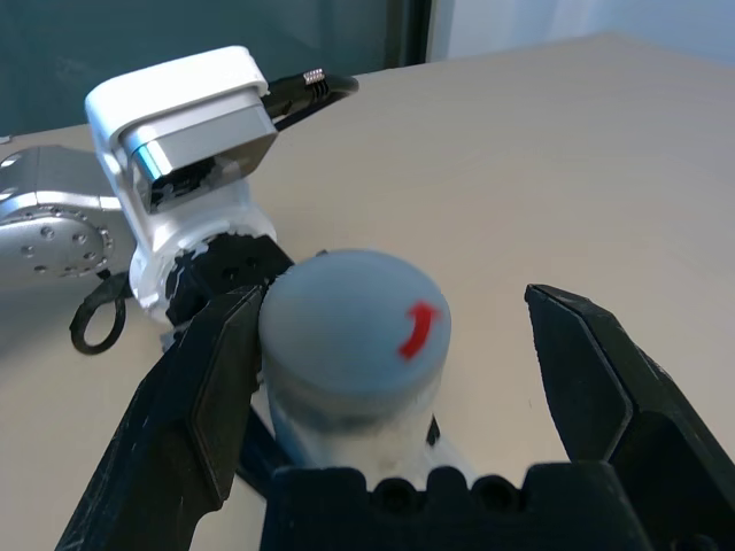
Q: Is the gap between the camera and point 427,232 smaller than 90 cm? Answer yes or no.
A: Yes
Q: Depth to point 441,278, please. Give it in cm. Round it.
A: 42 cm
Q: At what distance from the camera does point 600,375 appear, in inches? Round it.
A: 3 in
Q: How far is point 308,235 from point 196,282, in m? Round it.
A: 0.30 m
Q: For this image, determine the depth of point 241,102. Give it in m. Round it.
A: 0.13 m
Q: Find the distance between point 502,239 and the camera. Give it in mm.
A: 461 mm
